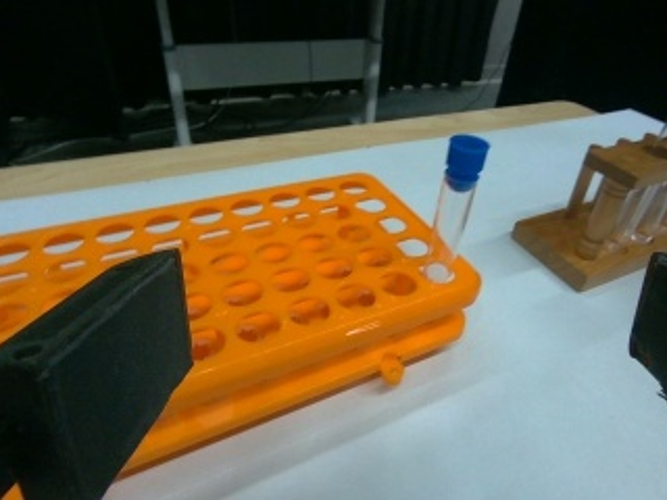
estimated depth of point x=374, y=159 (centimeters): 42.2
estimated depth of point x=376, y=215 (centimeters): 26.0
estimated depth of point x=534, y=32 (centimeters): 131.6
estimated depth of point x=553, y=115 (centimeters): 60.0
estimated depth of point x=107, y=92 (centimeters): 147.6
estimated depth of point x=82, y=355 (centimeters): 6.1
